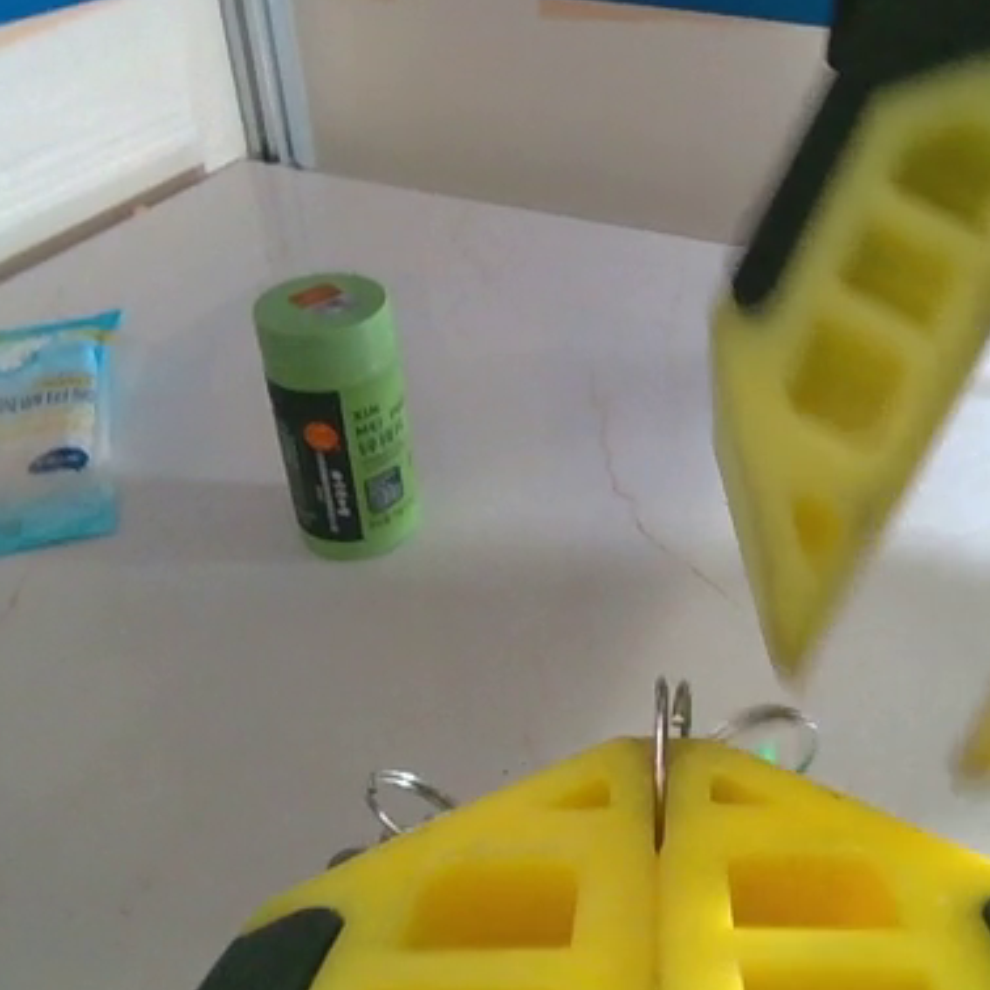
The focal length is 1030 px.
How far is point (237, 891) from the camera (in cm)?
30.3
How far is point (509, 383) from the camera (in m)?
0.54
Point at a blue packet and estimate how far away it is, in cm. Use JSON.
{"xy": [1, 477], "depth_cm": 44.4}
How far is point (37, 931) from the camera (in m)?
0.29
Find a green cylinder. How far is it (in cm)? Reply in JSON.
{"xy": [320, 323], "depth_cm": 37.0}
